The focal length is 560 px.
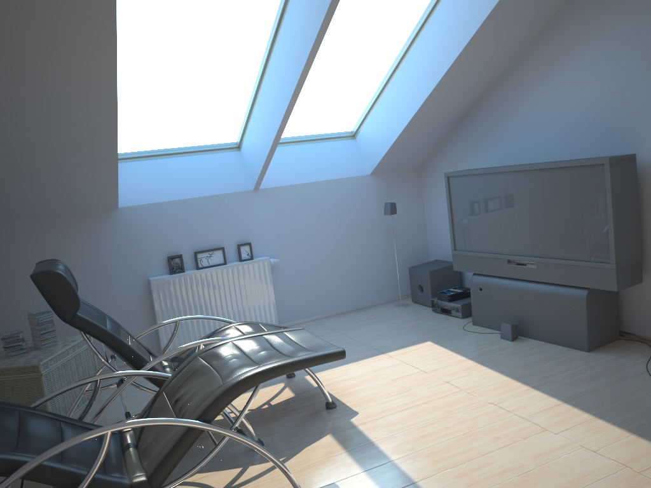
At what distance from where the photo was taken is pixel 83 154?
14.3 feet

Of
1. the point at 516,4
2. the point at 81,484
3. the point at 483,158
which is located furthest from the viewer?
the point at 483,158

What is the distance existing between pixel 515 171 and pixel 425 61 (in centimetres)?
133

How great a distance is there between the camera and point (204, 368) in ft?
9.82

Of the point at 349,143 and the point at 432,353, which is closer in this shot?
the point at 432,353

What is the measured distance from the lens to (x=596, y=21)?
427 centimetres

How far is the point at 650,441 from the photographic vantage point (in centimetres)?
293

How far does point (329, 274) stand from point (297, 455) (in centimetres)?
313

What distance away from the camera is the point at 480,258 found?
5127 millimetres

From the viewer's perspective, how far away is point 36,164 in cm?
428

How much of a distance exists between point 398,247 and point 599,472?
4049mm

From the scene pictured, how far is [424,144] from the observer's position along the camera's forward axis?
240 inches

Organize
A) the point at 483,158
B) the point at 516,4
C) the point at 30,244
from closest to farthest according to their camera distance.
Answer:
the point at 516,4, the point at 30,244, the point at 483,158

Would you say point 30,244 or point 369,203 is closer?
point 30,244

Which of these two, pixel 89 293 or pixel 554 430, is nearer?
pixel 554 430

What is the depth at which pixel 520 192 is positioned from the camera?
4631 mm

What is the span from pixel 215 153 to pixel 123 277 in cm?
158

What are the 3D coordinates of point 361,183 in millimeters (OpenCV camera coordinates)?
(404, -682, 6338)

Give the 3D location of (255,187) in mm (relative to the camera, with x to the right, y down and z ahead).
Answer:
(-715, -578, 5794)

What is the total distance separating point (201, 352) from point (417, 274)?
354cm

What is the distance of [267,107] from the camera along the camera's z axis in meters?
5.03

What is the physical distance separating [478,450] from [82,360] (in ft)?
10.3

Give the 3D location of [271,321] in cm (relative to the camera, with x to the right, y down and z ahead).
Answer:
(-56, 80, 586)
